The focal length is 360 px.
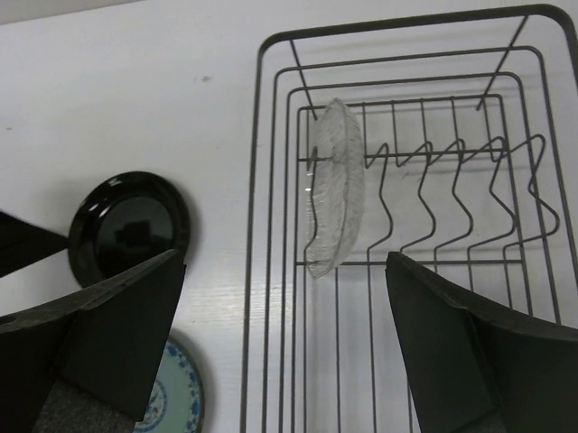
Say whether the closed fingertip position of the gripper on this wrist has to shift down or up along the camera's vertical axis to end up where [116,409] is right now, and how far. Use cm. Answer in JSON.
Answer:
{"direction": "down", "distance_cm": 3.5}

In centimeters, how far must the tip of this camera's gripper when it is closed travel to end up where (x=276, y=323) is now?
23.0

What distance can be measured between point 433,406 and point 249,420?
298mm

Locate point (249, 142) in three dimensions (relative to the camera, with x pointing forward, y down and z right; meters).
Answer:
(0.415, -0.083, -0.055)

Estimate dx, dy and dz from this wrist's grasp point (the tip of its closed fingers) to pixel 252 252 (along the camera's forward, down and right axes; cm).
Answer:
(23.3, 2.2, -4.2)

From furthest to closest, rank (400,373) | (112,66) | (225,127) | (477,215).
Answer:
(112,66), (225,127), (477,215), (400,373)

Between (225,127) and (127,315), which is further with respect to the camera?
(225,127)

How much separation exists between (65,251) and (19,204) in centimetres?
10.1

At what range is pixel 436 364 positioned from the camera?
95mm

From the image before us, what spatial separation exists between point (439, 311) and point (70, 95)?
553 millimetres

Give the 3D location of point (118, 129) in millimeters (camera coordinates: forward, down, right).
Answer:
(452, -109, -228)

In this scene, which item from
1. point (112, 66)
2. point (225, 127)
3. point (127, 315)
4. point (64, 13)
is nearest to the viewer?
point (127, 315)

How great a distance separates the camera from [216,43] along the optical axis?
45.9cm

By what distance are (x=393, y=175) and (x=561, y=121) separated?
18.0cm

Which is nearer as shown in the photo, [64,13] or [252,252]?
[252,252]

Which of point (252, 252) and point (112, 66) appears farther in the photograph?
point (112, 66)

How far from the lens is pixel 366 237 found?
363 millimetres

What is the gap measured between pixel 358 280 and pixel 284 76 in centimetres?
25.8

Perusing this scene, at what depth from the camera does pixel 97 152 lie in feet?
1.470

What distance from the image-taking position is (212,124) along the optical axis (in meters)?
0.430

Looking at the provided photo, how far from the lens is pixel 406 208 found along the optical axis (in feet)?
1.192

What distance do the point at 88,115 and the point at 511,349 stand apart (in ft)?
1.757

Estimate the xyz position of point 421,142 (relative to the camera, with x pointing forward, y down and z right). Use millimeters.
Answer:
(379, -76, 133)

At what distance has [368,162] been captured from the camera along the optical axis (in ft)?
1.252

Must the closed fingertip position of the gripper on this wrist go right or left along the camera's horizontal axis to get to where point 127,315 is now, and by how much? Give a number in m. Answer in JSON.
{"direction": "left", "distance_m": 0.043}

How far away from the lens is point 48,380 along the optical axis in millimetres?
70

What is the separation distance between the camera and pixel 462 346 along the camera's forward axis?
79 millimetres
